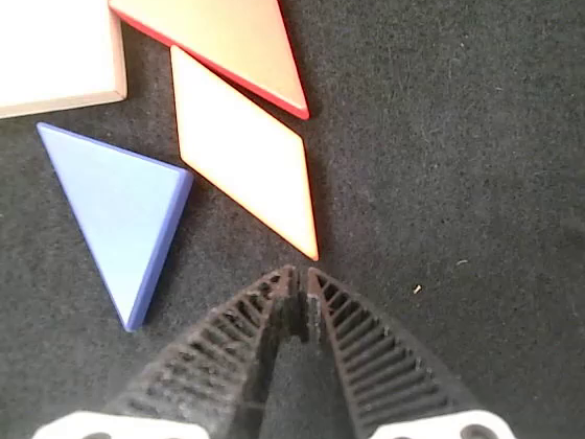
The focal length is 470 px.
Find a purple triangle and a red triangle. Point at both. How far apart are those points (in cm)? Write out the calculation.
Purple triangle: pixel (120, 206), depth ≈ 13.2 cm
Red triangle: pixel (214, 25), depth ≈ 14.1 cm
Difference across the image ≈ 5.9 cm
Depth difference = 14.1 − 13.2 = 0.9 cm
Straight-line distance = √(difference across the image² + depth difference²) = √(5.9² + 0.9²) = 6.0 cm
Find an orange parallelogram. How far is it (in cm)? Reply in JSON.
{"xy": [248, 151], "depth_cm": 13.1}
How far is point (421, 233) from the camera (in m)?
0.14
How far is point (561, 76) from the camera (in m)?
0.14
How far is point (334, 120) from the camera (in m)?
0.14
